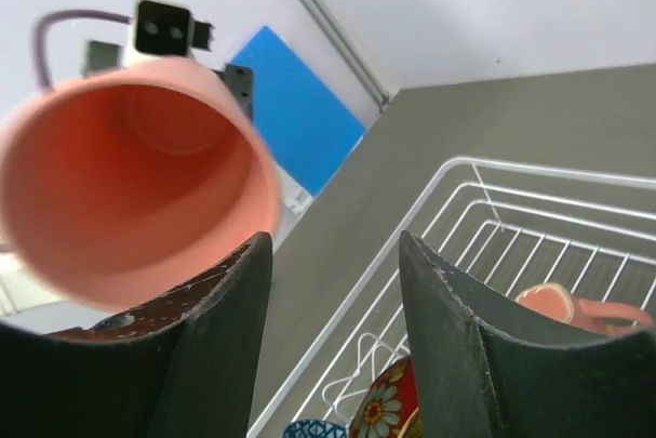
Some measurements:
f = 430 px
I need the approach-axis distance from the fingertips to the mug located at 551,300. approx. 5.9 cm
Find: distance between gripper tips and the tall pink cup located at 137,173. approx. 11.2 cm
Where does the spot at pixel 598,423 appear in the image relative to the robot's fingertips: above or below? below
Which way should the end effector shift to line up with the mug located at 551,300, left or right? right
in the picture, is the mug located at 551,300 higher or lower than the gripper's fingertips lower
